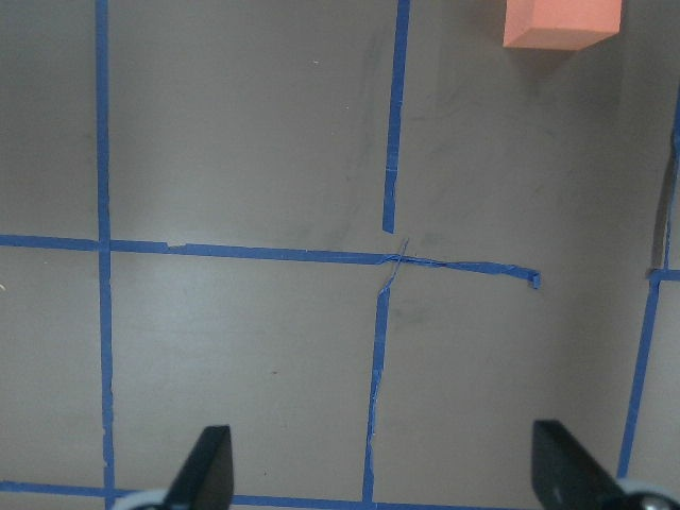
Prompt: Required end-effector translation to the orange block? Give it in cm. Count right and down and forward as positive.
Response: (12.3, -20.2, 20.0)

